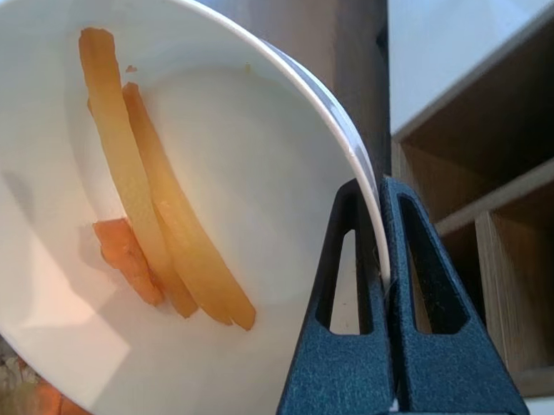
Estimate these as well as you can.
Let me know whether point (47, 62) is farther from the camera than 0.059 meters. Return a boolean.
True

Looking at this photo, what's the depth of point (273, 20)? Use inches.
35.7 inches

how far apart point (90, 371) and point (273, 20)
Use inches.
34.2 inches

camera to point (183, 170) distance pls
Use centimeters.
15.7 centimeters

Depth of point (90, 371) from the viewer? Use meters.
0.147 meters

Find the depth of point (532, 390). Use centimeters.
35.3 centimeters

